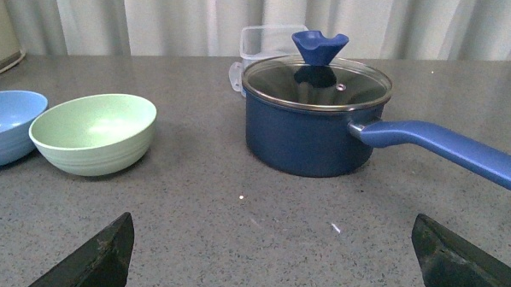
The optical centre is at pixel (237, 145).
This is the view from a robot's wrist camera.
In the camera frame (x right, y up, z backward), what are the coordinates of the long blue handle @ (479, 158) if the origin is placed at the point where the gripper's fingertips meet? Use centimetres.
16.6, 1.4, -14.2
